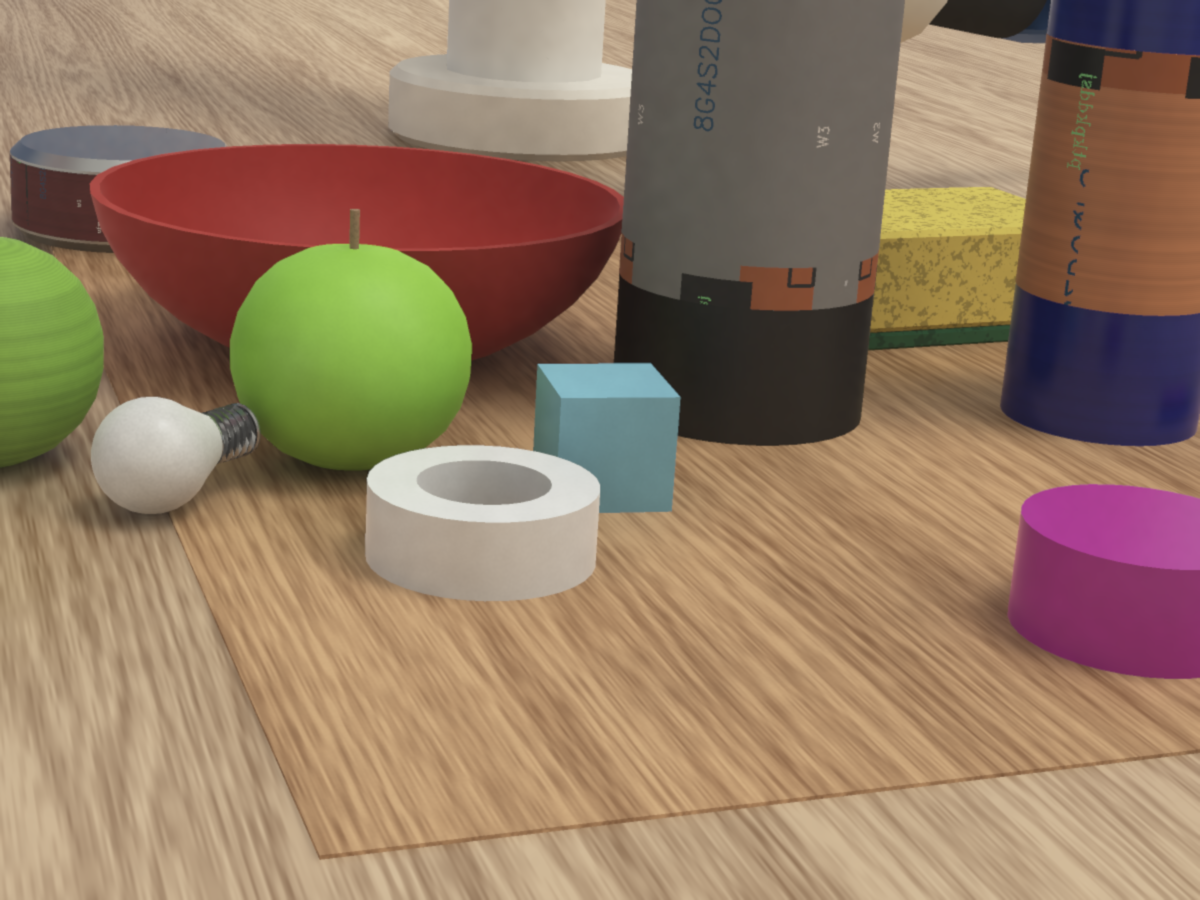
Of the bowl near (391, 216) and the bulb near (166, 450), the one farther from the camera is the bowl.
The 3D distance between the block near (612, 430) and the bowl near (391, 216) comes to 9.2 inches.
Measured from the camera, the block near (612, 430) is 20.2 inches away.
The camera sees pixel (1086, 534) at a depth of 17.7 inches.
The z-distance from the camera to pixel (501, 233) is 27.8 inches.
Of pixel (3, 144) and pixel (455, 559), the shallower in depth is pixel (455, 559).
